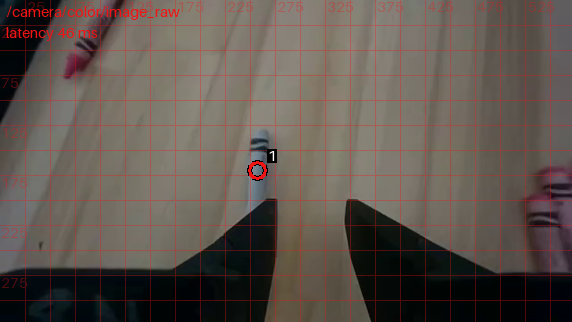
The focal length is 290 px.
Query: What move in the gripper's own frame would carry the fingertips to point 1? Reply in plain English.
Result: To get to point 1: 25 mm to the left, 5 mm up and 33 mm forward.
